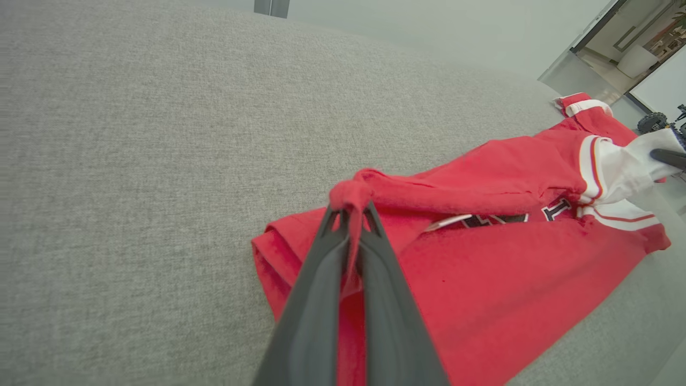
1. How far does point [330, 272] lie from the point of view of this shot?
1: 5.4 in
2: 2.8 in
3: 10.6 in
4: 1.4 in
2: 2.8 in
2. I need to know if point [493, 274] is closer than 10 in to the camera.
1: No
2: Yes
2: Yes
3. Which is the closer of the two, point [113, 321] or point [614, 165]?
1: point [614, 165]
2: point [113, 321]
2: point [113, 321]
